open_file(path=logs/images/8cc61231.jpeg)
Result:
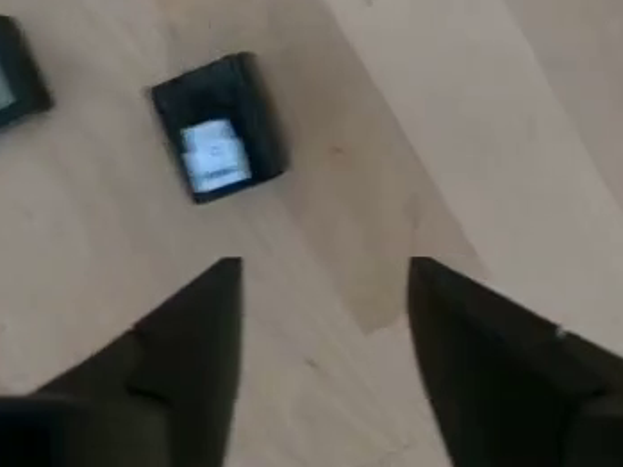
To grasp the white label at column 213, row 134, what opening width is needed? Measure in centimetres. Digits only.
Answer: 1.8
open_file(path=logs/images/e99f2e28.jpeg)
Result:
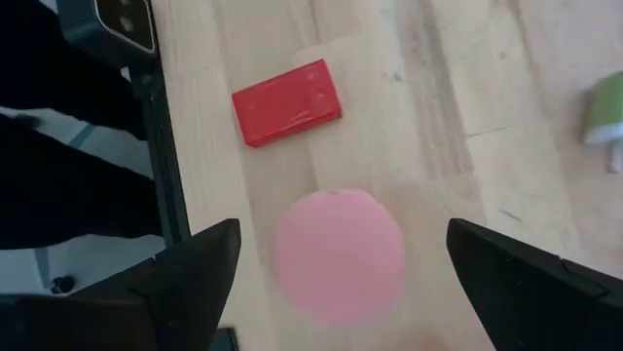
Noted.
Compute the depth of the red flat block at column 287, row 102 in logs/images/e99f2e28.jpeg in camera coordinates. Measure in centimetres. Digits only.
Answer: 18.9
